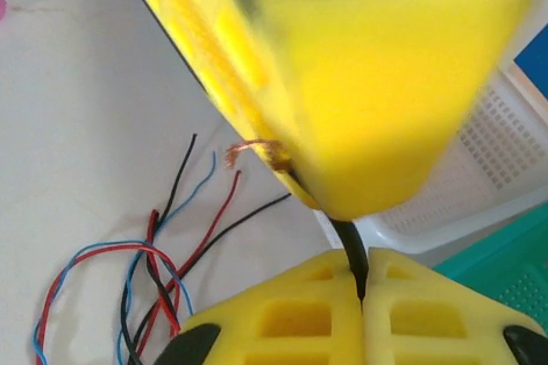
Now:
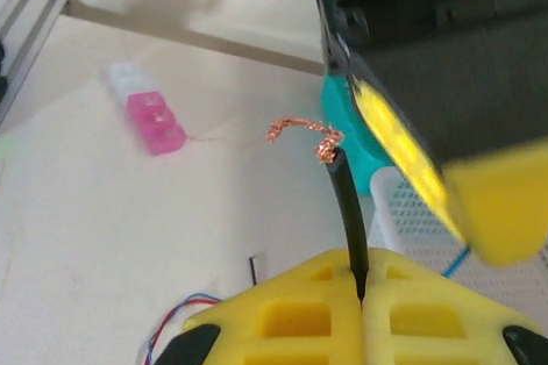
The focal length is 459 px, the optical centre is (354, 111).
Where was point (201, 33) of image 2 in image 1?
out of view
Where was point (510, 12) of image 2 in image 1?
moved
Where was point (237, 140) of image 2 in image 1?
[83, 10]
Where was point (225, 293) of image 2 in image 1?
[96, 179]
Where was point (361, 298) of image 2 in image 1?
on the gripper
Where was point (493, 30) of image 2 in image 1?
moved
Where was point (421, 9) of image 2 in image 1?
out of view
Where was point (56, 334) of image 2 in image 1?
out of view
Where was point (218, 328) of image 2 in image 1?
on the gripper
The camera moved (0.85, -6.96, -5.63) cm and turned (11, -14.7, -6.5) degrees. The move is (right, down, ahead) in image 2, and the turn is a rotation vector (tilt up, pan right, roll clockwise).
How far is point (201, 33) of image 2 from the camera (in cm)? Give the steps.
In image 1: out of view, so can't triangulate
Estimated depth ≈ 76.7 cm
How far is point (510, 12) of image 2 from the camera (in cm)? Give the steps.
In image 1: it moved, so can't triangulate
Estimated depth ≈ 11.5 cm
